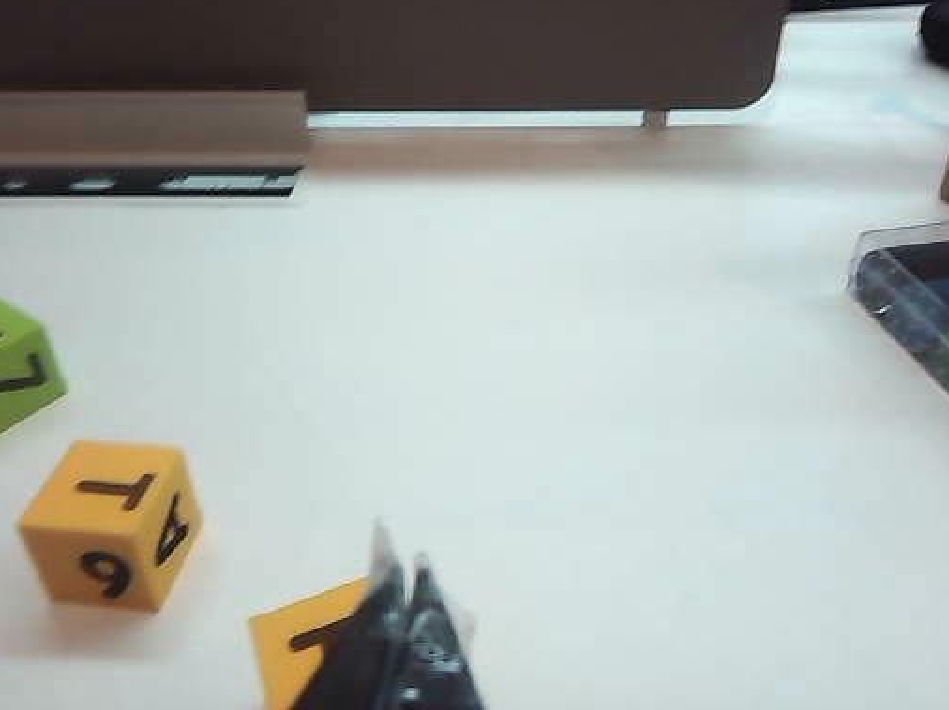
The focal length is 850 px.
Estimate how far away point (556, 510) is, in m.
0.416
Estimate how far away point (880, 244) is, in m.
0.547
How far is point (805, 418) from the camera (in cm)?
47.0
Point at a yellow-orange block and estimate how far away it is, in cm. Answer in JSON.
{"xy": [109, 527], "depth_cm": 34.7}
